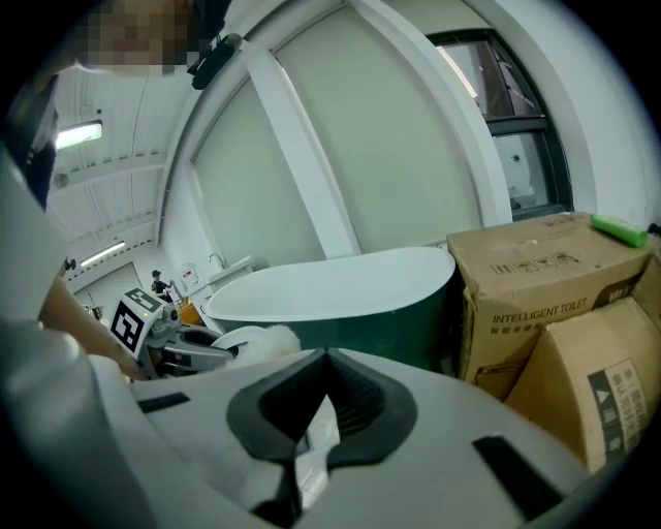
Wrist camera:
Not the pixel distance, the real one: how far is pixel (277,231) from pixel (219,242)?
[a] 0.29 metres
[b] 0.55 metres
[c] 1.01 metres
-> c
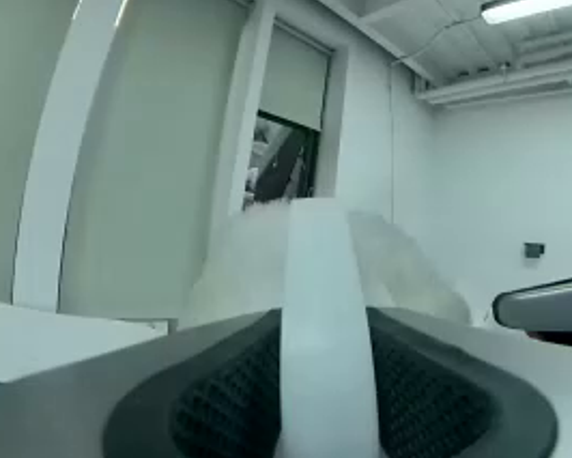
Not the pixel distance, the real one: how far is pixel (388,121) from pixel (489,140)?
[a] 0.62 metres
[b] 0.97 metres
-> b
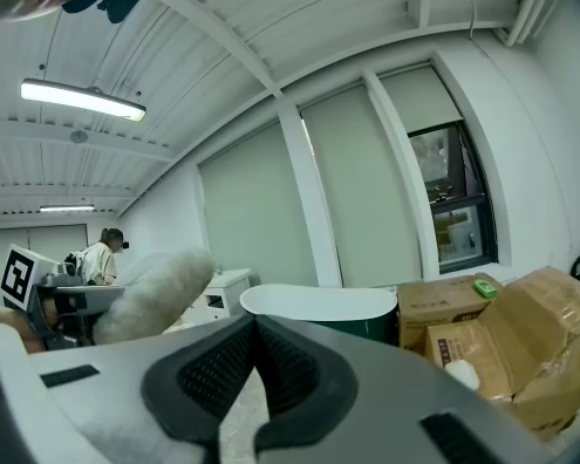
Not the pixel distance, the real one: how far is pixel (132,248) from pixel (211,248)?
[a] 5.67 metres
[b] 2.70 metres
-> b
